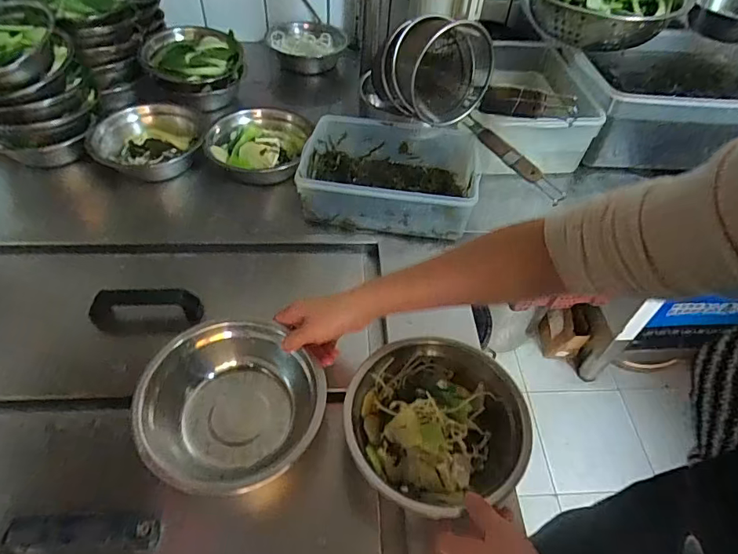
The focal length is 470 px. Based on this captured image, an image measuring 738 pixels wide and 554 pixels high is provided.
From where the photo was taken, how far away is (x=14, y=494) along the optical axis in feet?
1.580

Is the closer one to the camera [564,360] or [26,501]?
[26,501]

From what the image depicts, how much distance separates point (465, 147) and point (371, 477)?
1.942 feet

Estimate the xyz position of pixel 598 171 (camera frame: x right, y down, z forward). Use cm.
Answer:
(43.8, -20.2, 89.8)

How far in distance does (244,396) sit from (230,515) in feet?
0.408

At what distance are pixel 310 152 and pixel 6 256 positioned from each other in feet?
1.556

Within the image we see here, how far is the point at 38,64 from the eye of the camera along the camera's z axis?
2.249ft

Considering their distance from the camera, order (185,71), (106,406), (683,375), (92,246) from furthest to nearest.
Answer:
(683,375) > (185,71) > (92,246) > (106,406)

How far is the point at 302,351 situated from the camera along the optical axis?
1.784 feet

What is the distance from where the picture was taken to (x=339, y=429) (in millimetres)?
549

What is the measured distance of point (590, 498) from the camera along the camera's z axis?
1.269 m

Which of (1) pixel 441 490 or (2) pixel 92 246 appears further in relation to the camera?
(2) pixel 92 246

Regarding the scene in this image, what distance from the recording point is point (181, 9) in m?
1.106

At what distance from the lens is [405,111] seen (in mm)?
810

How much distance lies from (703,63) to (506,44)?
0.418 metres

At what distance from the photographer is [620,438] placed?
4.685ft

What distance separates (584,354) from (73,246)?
1395mm

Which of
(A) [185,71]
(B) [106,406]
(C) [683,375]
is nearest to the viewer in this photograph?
(B) [106,406]

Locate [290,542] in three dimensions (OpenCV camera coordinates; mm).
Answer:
(-82, 276, 489)

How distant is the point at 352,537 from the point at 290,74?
3.060 ft

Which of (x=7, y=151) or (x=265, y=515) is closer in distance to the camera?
(x=265, y=515)

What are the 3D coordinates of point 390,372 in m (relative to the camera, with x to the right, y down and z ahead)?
(0.026, 0.114, 0.562)

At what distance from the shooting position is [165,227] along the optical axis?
77.1cm
